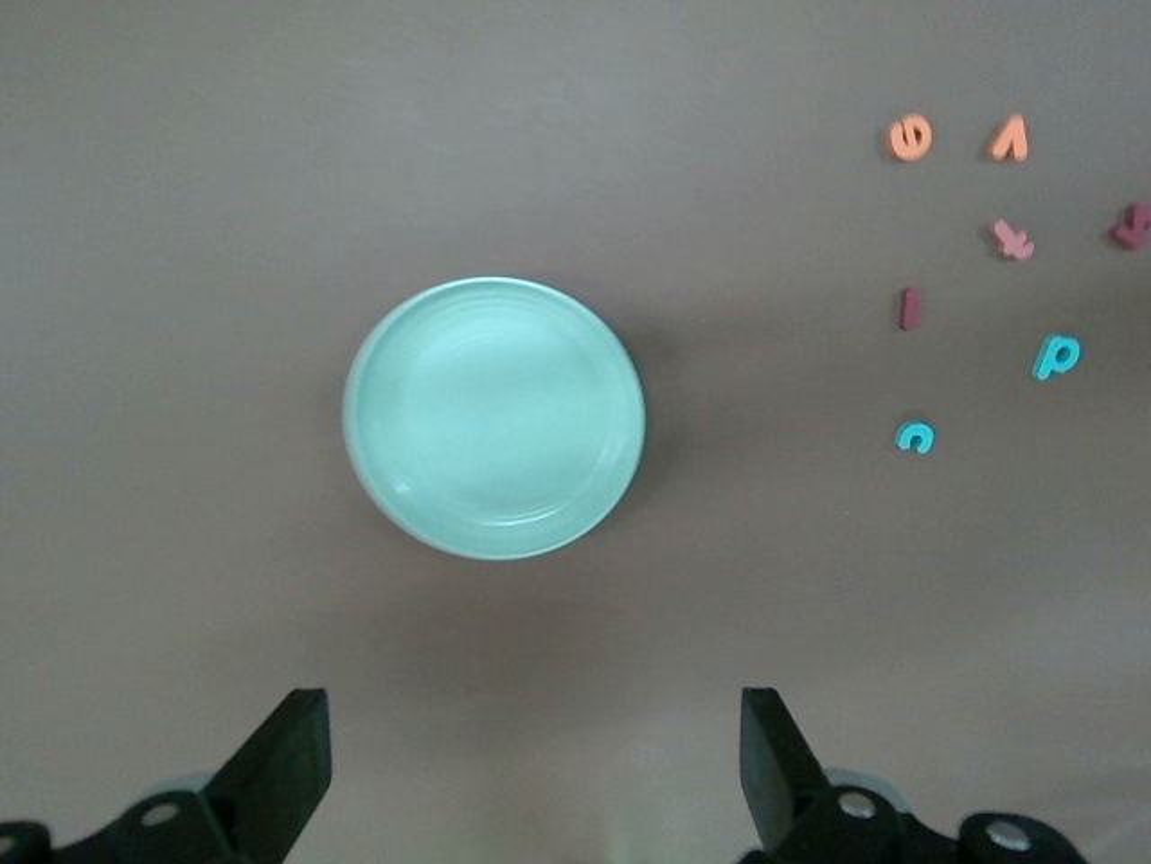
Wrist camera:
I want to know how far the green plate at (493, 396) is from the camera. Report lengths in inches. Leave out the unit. 18.9
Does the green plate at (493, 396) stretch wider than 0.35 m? nope
